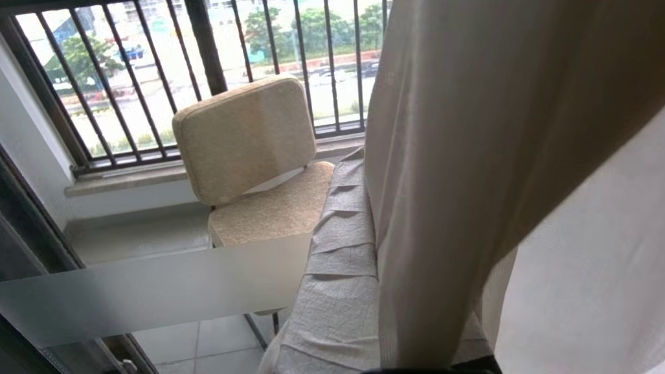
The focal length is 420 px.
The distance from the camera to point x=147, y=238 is 191.8 centimeters.
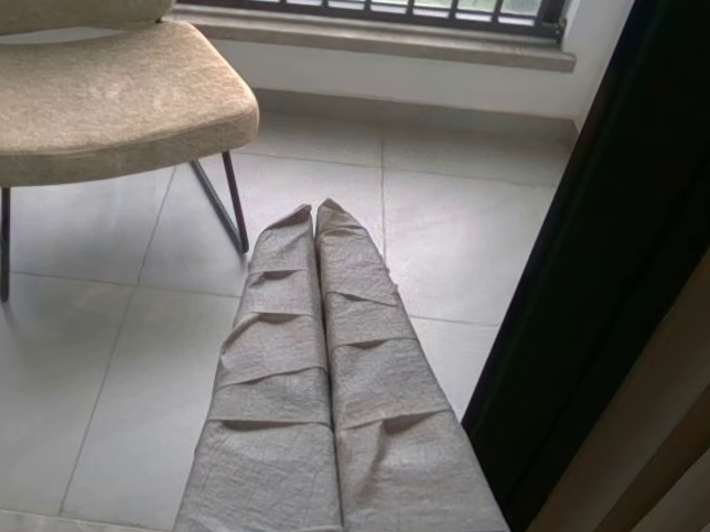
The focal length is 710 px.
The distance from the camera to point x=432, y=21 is 195.0 centimeters.
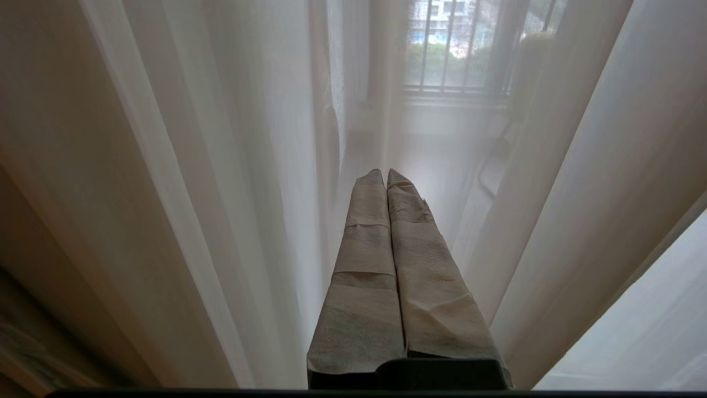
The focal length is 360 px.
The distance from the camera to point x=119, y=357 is 70.7 centimeters.
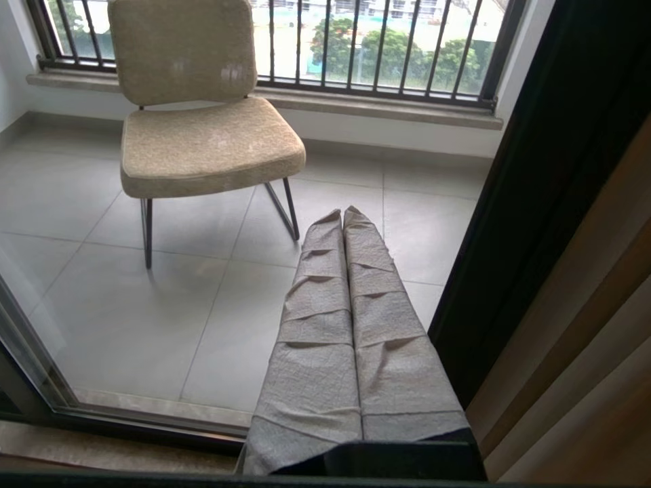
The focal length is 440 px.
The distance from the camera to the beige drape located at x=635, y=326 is 47.4 centimeters.
